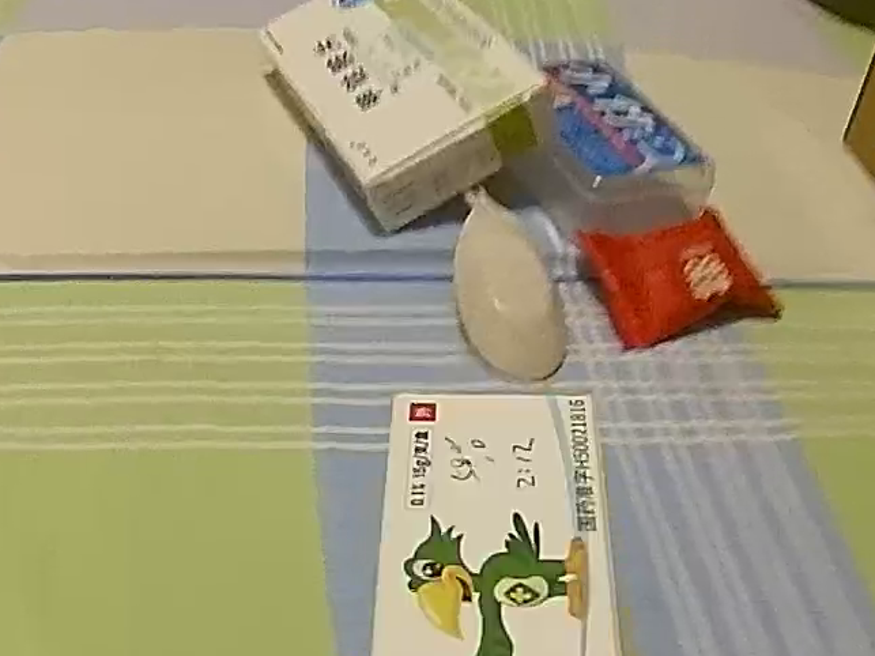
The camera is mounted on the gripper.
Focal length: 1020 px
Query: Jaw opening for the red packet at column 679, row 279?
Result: 0.037 metres
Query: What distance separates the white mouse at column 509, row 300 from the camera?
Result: 0.298 metres
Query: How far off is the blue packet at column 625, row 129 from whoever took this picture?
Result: 0.343 metres
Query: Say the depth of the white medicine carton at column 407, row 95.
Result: 0.328 metres
